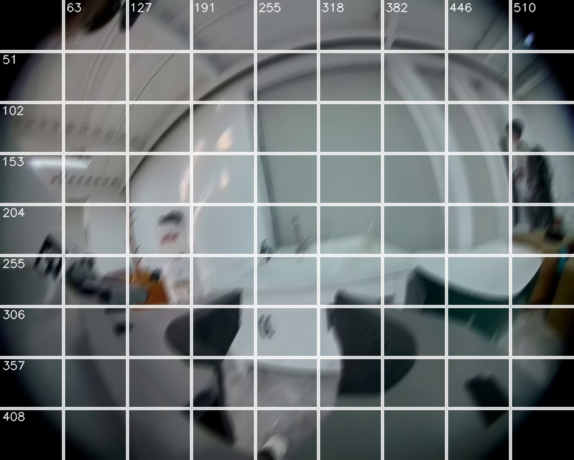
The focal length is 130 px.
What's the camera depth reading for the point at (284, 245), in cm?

It's roughly 117.8 centimetres from the lens.

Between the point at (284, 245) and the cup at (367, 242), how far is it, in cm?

Straight line: 67.3 centimetres.

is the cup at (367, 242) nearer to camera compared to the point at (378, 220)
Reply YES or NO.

YES

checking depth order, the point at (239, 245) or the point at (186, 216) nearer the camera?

The nearer one is the point at (239, 245).

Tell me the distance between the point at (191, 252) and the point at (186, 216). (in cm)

Straight line: 42.0 centimetres.

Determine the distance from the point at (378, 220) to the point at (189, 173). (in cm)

About 195.7 centimetres apart.

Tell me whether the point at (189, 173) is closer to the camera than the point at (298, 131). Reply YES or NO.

NO

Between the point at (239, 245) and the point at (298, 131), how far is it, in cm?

115.7 centimetres

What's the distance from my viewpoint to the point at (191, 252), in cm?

It's roughly 137.4 centimetres from the lens.

